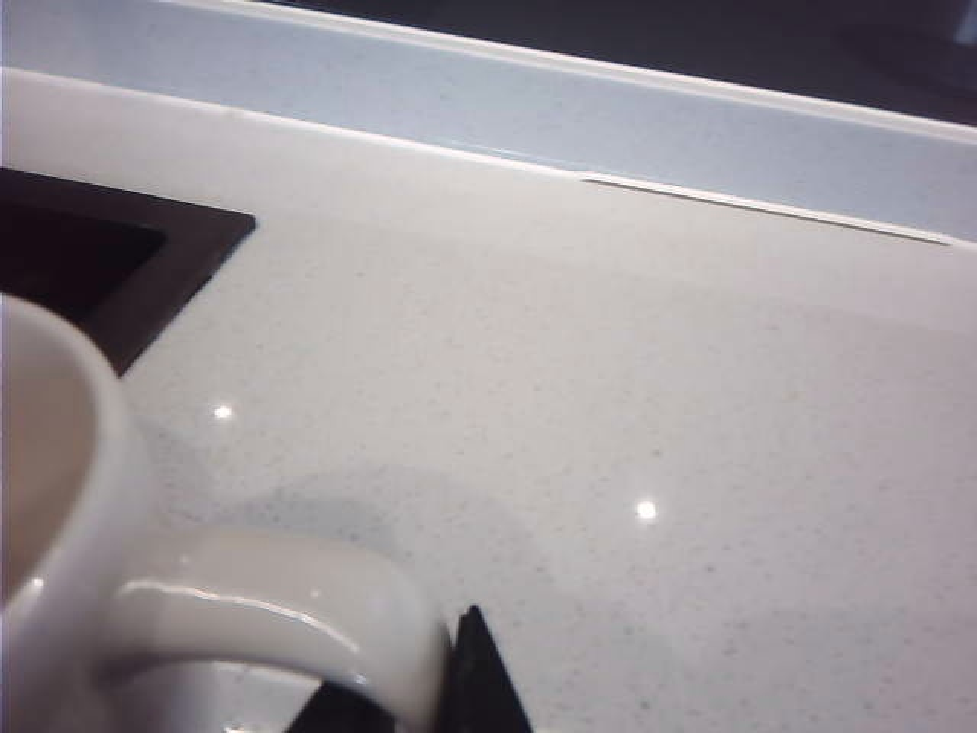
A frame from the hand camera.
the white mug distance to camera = 8.7 cm
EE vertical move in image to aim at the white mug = up
